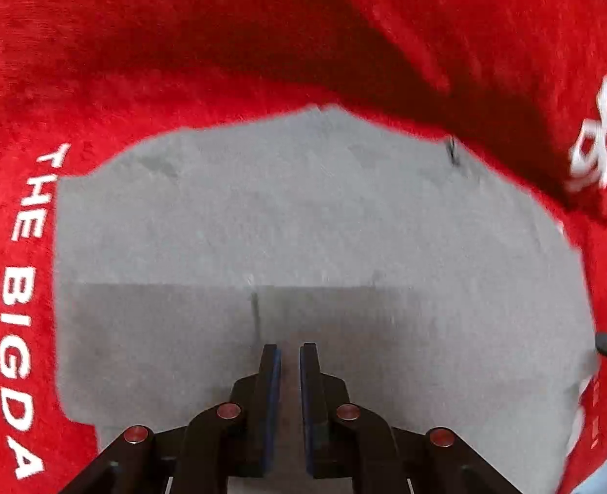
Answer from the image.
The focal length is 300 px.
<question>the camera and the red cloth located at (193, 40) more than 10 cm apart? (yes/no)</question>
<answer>Yes</answer>
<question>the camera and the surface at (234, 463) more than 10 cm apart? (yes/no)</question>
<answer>No</answer>
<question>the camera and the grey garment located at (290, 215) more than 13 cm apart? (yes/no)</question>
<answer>Yes</answer>
